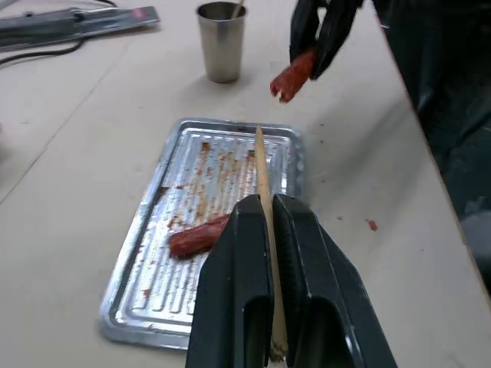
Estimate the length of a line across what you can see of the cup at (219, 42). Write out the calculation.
True size: about 5.3 cm
Endpoints: (201, 43), (242, 41)
Apparent size = sqrt((242 - 201)^2 + (43 - 41)^2) = 41 px
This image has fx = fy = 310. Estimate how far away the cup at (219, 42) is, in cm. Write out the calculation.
Depth = focal length * true size / apparent size = 310 * 5.3 / 41 = 40.1 cm
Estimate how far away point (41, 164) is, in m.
0.31
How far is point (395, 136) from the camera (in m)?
0.33
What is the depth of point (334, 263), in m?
0.07
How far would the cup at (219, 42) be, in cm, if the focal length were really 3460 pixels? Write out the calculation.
Depth = focal length * true size / apparent size = 3460 * 5.3 / 41 = 447.3 cm
